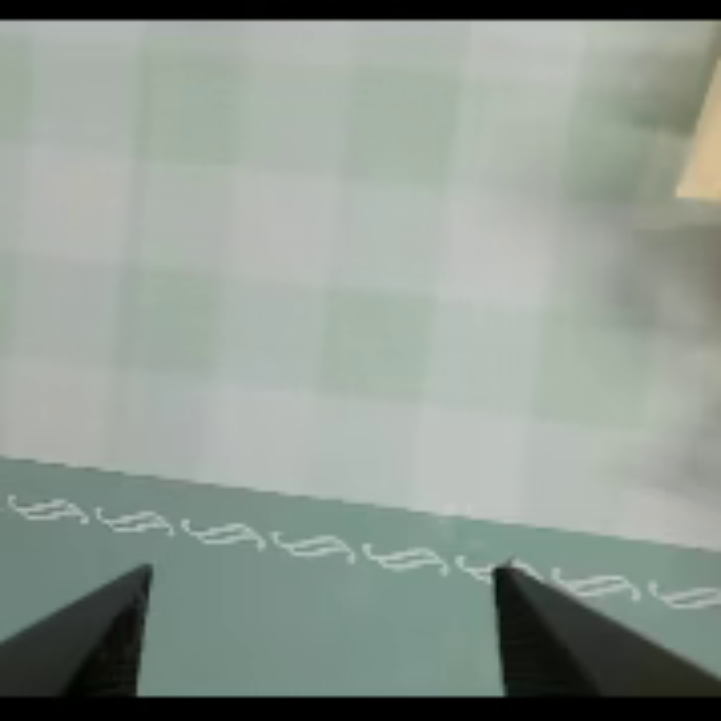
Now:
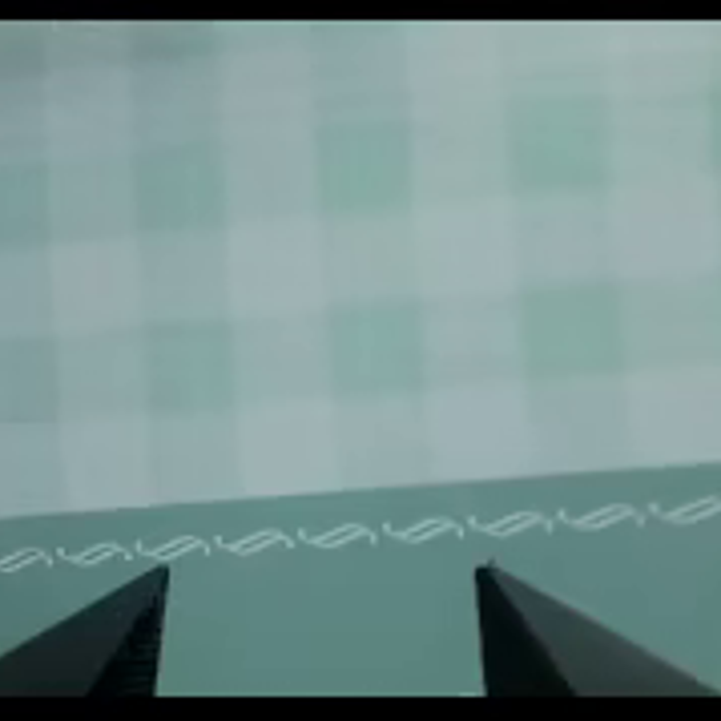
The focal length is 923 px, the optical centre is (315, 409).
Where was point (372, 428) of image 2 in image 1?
[542, 453]
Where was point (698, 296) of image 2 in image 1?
out of view
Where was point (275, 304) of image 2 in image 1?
[459, 290]
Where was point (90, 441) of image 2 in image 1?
[216, 405]
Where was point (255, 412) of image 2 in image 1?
[412, 410]
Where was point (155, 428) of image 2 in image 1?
[293, 406]
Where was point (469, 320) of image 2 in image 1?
[679, 352]
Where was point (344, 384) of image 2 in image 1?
[520, 398]
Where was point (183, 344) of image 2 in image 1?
[342, 316]
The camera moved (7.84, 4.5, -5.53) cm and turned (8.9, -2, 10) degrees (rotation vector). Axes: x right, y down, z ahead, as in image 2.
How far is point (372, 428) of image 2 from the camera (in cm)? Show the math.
Same point in image 1: (542, 453)
Lens distortion: small
With the camera's turn undone = (542, 453) rotated by (-8.9, 2, -10) degrees = (597, 555)
Parallax in x = 597 − 372 = 225 px
Pixels from centre = 597 − 315 = 282 px
Depth = (focal length × move right − pixels from centre × move ahead) ÷ parallax = (923 × 7.84 − 282 × (-5.53)) ÷ 225 = (7236.32 − (-1559.46)) ÷ 225 = 8795.78 ÷ 225 = 39.1 cm
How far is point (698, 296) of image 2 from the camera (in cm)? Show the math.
Same point in image 1: out of view, so can't triangulate
Estimated depth ≈ 37.5 cm
